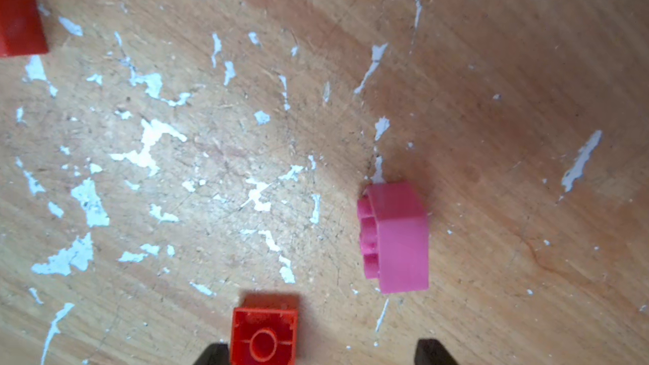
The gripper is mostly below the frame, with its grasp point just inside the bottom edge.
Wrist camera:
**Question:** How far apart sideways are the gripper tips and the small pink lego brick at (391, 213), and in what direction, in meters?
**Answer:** Right by 0.025 meters.

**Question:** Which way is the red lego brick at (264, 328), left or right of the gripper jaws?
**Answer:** Left.

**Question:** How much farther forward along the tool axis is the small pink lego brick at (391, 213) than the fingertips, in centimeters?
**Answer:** About 4.7 centimeters.

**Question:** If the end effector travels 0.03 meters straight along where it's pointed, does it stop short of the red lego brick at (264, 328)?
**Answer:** Yep.

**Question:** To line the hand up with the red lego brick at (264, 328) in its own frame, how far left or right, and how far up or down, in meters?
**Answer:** Left by 0.031 meters; down by 0.060 meters.

